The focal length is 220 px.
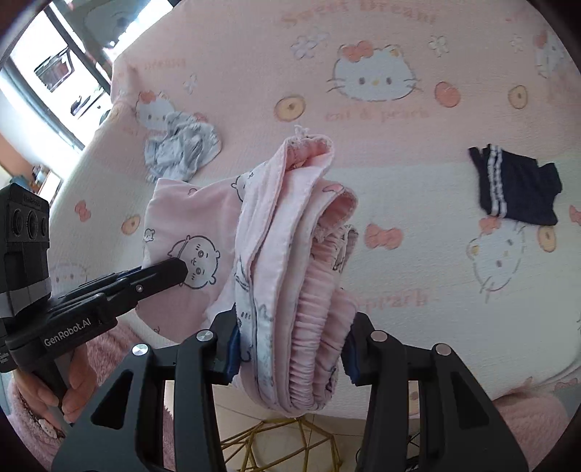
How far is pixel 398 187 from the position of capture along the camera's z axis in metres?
0.30

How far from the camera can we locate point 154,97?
48.0 cm

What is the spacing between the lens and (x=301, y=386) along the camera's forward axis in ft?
0.23

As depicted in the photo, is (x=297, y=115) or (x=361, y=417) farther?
(x=297, y=115)

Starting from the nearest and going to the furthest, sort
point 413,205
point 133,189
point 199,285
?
point 199,285, point 413,205, point 133,189

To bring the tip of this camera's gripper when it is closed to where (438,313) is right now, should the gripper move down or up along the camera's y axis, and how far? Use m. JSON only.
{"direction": "down", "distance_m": 0.054}

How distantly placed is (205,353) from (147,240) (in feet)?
0.35

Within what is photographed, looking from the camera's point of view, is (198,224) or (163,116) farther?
(163,116)

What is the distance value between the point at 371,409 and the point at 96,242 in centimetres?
64.3

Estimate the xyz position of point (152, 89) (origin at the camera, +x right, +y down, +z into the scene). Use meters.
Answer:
(-0.406, -0.447, 0.465)

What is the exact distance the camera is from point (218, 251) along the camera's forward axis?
0.14m

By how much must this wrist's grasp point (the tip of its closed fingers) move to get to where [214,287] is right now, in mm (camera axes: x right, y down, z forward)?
(-49, -5, 8)

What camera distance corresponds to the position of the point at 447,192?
10.66 inches

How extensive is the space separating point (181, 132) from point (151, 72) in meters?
0.25

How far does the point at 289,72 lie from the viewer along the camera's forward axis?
374 millimetres

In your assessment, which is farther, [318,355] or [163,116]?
[163,116]

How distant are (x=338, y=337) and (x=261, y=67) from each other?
0.52 meters

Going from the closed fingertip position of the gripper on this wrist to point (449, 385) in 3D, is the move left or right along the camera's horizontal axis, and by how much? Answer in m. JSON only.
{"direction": "right", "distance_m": 0.049}

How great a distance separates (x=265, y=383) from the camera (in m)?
0.07

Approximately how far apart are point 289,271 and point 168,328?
114mm

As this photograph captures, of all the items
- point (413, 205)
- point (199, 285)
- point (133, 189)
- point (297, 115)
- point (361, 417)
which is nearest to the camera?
point (199, 285)

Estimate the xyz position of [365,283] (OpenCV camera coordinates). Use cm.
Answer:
(9.7, 5.6, 26.4)

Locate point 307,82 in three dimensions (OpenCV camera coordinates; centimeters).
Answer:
(4.0, -31.9, 37.7)

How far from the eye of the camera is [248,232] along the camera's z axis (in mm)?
82

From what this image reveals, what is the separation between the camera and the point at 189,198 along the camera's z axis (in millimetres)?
140

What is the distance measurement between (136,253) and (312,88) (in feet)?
1.78

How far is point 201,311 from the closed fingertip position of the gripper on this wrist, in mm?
60
